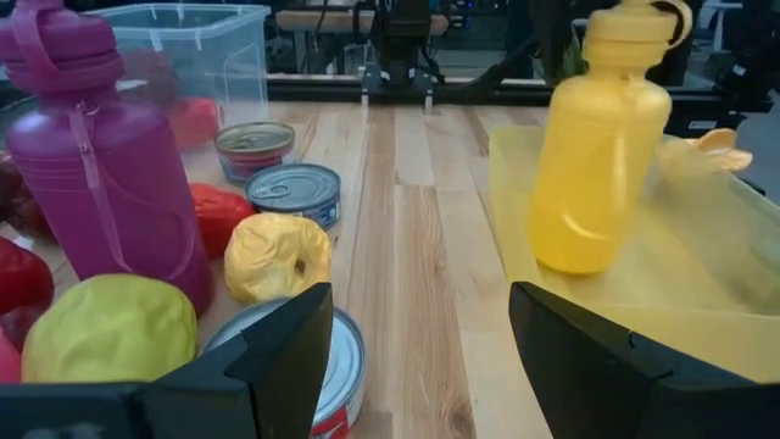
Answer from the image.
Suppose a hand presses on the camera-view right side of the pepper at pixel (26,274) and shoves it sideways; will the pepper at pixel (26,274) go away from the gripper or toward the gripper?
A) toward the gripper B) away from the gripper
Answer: B
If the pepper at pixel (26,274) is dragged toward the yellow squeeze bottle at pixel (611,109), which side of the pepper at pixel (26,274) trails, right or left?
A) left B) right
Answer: A
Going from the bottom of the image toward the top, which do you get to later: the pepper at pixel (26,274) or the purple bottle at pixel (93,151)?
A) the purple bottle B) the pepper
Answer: A
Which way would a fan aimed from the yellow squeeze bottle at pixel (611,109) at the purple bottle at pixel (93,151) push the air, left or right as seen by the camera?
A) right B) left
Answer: B
